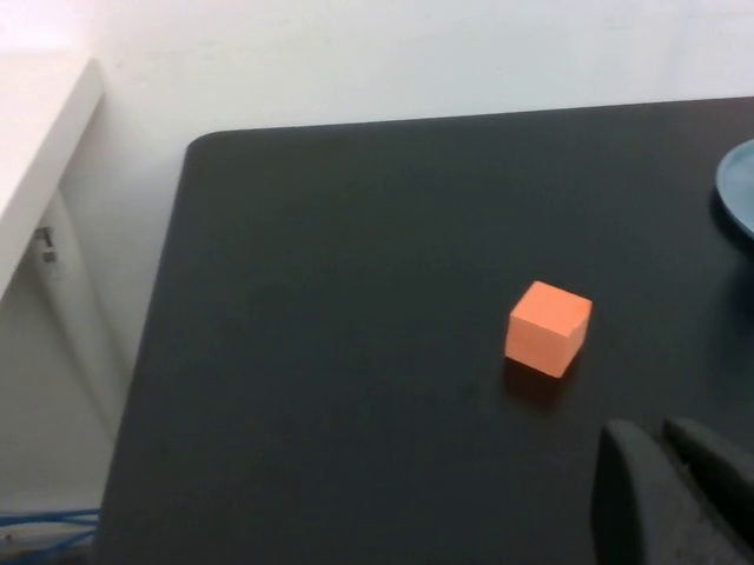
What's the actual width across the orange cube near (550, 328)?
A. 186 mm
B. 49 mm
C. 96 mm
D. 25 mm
B
